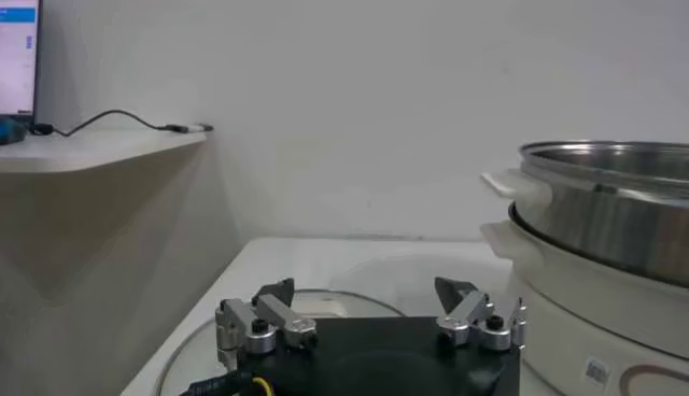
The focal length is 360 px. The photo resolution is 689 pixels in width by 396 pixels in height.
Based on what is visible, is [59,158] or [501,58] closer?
[59,158]

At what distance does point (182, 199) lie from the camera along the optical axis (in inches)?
30.19

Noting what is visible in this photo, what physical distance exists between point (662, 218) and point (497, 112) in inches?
17.67

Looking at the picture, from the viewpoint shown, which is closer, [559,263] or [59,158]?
[559,263]

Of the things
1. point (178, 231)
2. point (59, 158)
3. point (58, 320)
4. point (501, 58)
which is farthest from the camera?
point (58, 320)

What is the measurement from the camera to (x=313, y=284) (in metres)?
0.553

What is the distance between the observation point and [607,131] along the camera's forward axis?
0.647m

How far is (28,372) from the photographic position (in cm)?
94.3

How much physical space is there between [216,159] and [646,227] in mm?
689

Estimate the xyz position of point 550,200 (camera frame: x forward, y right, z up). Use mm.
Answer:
(315, 184, 3)

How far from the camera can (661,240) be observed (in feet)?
0.820

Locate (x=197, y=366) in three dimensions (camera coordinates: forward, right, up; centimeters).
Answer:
(37.7, -15.7, -17.3)

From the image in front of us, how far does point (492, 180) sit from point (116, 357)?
100.5 centimetres

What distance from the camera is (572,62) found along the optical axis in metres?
0.621

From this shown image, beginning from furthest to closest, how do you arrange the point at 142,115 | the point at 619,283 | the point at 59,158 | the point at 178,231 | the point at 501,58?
the point at 178,231
the point at 142,115
the point at 501,58
the point at 59,158
the point at 619,283

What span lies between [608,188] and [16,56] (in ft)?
3.068

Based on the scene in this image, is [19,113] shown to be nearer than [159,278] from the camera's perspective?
Yes

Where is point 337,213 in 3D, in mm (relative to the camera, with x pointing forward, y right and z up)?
(740, -15, -20)

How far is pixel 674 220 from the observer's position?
0.243 m

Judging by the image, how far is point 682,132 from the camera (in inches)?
25.07

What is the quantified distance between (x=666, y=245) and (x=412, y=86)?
0.487 metres

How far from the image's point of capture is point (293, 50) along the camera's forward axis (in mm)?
660

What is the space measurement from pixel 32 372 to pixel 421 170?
1.137m
